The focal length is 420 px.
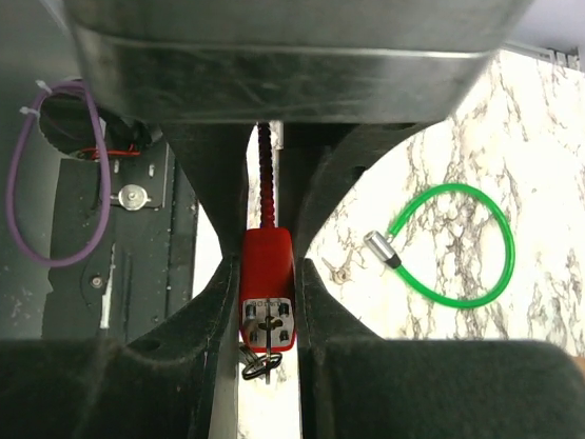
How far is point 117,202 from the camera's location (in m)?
0.463

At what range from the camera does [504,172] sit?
67.3 cm

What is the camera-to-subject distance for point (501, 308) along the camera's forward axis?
630 mm

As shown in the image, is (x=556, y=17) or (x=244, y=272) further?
(x=556, y=17)

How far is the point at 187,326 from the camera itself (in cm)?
8.5

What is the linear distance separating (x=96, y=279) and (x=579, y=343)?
73.0 cm

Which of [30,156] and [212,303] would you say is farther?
[30,156]

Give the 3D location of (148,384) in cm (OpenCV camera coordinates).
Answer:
(-1.6, 1.8, 4.5)

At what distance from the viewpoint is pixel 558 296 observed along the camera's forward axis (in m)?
0.673

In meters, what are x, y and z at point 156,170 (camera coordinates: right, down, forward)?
(-0.160, -0.058, 0.485)

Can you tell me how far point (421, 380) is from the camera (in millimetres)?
32

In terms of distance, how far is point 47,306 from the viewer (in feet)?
1.406

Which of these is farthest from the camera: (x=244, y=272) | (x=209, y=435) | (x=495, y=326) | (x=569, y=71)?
(x=569, y=71)

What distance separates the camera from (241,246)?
0.151 metres

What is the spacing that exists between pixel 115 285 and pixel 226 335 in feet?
1.372

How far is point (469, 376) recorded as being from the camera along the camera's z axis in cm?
3.2

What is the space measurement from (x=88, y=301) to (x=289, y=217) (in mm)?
374

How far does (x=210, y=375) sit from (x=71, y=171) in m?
0.462

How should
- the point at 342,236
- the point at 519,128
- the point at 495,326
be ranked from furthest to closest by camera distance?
the point at 519,128 → the point at 495,326 → the point at 342,236

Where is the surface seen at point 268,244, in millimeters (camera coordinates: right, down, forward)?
(-8, 8, 138)

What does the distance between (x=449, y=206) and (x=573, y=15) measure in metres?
0.434

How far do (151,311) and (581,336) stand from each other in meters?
0.673

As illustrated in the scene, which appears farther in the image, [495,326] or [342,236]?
[495,326]
